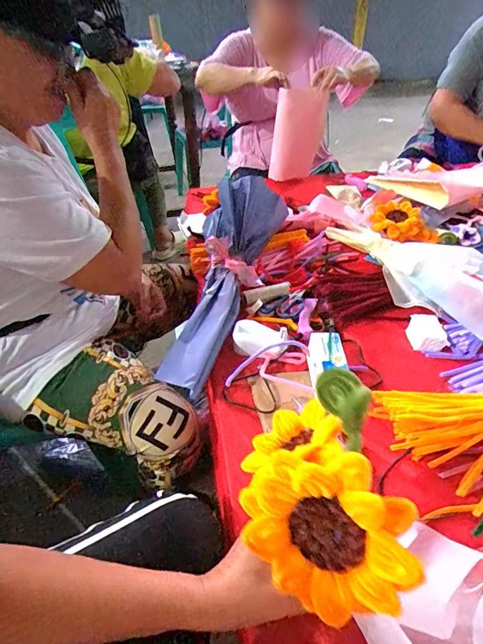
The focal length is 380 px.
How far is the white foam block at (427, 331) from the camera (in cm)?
70.6
